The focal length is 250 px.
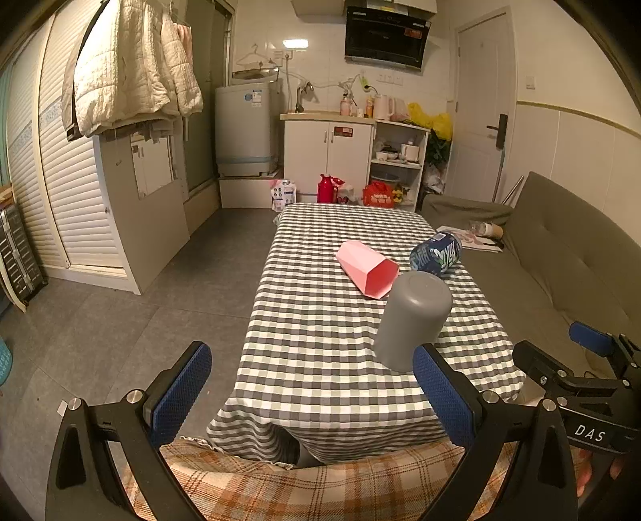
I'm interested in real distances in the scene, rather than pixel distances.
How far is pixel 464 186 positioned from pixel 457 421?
86.73 inches

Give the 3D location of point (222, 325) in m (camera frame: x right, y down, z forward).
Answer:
(-0.369, 0.214, 0.968)

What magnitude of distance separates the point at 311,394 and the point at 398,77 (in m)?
2.582

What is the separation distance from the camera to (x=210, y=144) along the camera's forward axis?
5.636ft

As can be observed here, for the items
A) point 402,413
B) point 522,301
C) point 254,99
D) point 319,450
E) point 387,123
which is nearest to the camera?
point 402,413

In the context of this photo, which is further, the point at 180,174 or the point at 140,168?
the point at 180,174

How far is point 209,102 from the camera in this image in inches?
59.93

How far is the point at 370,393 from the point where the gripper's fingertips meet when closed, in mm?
157

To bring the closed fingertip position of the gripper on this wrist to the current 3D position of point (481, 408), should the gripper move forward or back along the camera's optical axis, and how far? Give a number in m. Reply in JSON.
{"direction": "back", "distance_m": 0.074}

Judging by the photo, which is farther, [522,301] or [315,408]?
[522,301]

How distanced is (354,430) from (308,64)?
101.43 inches

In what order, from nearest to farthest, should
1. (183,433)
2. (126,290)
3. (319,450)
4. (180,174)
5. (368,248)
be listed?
(319,450) → (368,248) → (183,433) → (126,290) → (180,174)

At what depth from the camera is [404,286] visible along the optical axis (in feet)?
0.765

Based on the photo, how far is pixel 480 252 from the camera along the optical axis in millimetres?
946

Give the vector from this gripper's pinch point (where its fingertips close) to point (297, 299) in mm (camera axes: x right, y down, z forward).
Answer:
(-21, 2, 231)

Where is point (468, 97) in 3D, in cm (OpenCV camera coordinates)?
(134.7, -152.3, 138.2)

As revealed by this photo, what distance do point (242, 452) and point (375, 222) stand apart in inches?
22.73

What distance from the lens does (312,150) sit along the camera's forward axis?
183.6 cm

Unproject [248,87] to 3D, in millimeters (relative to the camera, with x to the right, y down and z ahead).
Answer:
(-479, -1423, 1436)

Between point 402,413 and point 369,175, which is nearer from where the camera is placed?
point 402,413

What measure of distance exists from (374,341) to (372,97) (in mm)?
2237

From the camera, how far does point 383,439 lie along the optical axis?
235mm

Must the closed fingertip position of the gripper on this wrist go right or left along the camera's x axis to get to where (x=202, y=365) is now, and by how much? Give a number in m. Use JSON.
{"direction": "left", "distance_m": 0.047}

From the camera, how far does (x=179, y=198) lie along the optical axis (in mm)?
1363

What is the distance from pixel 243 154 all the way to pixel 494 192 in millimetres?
1839

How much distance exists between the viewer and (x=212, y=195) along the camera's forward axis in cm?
187.2

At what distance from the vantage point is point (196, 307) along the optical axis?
40.87 inches
